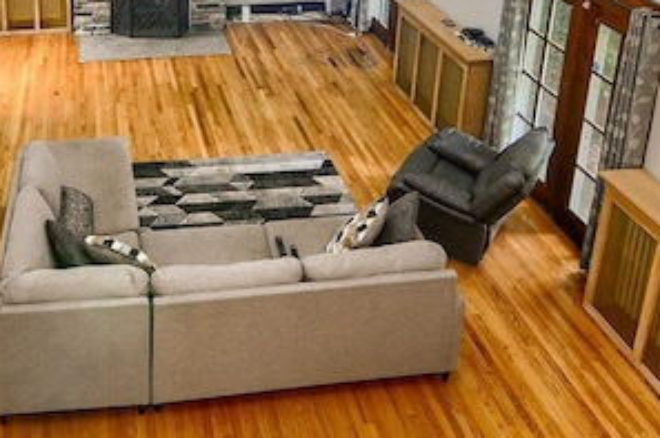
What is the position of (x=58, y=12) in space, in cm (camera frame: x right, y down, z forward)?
(-321, -245, 1151)

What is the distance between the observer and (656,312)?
582 centimetres

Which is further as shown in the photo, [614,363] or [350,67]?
[350,67]

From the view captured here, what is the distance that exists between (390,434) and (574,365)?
136cm

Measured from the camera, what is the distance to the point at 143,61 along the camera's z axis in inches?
423

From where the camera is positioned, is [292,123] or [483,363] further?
[292,123]

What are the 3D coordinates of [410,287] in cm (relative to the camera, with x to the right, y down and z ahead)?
(43, 37, 541)

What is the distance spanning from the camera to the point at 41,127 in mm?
8964

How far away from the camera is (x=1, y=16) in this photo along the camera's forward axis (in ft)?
37.0

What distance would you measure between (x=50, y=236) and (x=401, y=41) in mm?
5432

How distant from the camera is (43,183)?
20.1 ft

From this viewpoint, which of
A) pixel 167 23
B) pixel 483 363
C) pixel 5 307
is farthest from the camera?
pixel 167 23

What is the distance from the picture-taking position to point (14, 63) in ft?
34.5

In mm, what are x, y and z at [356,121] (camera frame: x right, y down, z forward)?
(254, -938, 9406)

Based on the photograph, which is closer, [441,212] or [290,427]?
[290,427]

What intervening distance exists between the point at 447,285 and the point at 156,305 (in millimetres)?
1581

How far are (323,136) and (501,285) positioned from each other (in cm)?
277

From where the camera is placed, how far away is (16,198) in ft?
19.0

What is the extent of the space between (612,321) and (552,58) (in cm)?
230

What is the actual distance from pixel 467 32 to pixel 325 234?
3180 mm

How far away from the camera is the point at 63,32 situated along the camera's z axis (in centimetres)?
1155

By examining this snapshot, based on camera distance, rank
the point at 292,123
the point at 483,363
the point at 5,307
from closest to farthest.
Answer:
the point at 5,307
the point at 483,363
the point at 292,123

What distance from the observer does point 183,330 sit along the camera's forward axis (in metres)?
5.18
